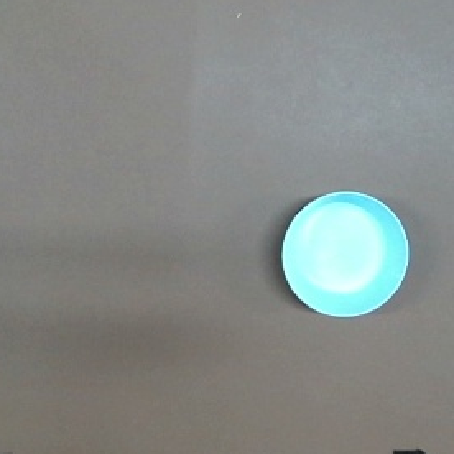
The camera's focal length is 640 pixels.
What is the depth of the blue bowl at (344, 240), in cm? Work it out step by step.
Real size ≈ 12.3 cm
Opposite edges: (300, 298), (390, 209)
Size in the image = √((390 − 300)² + (298 − 209)²) = 127 px
Distance = focal length × real size ÷ size in the image = 640 × 12.3 ÷ 127 = 62.0 cm
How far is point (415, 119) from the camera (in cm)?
62.8
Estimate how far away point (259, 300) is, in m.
0.653
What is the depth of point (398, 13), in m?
0.616
